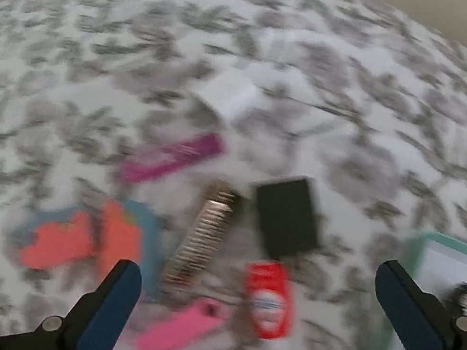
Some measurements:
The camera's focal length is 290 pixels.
Which is more close to camera, the red tube or the white plug?
The red tube
Looking at the black charger, how wide is it in centimeters?
4.0 centimeters
Between the black charger near (x=288, y=223) and the purple stick near (x=170, y=158), how far is it in centimeters?
10.4 centimeters
Any idea how far the pink watch near (x=180, y=329) is from the patterned gold bar near (x=204, y=239) in centimeters?
6.7 centimeters
